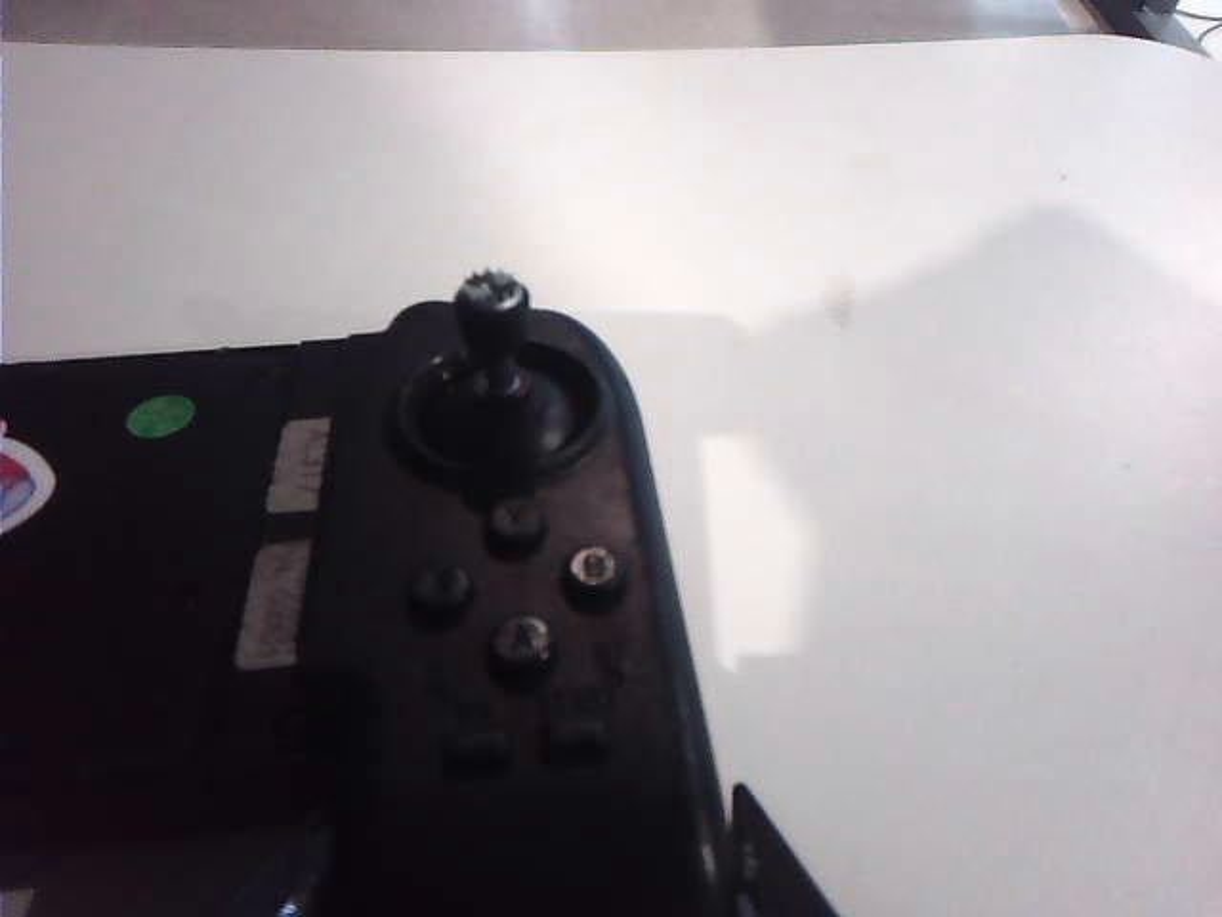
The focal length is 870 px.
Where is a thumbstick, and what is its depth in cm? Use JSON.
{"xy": [489, 304], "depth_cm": 10.6}
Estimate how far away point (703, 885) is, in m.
0.077
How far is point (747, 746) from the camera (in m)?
0.138
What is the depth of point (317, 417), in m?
0.136
